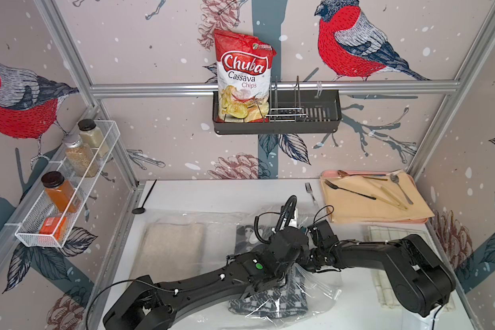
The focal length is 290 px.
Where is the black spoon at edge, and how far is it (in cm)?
(140, 210), 114.1 cm
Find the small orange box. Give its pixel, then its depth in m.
(57, 224), 0.652 m
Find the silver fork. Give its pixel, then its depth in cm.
(308, 188), 120.5 cm
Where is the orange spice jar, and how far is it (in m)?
(60, 194), 0.682 m
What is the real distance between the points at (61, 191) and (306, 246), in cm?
57.7
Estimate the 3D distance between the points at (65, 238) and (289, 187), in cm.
81.9
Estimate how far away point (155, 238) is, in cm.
101.7
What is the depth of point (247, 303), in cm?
83.8
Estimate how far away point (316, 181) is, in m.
1.239
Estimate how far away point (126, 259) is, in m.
1.010
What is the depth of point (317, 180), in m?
1.246
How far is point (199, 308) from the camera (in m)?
0.499
